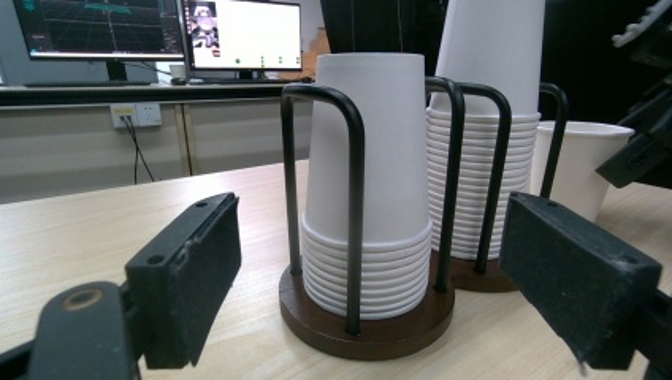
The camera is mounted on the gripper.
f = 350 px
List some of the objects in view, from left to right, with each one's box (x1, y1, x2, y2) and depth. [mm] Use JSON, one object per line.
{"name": "computer monitor", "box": [14, 0, 184, 81], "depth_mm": 1523}
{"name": "white power outlet", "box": [109, 103, 138, 128], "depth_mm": 1303}
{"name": "white power outlet", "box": [135, 103, 162, 127], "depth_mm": 1360}
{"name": "computer monitor", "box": [182, 0, 301, 76], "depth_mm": 1757}
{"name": "black wire cup holder", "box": [279, 84, 455, 361], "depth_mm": 175}
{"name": "white paper cup", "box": [431, 0, 545, 116], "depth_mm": 202}
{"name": "black wire cup holder", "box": [437, 82, 567, 293], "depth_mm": 225}

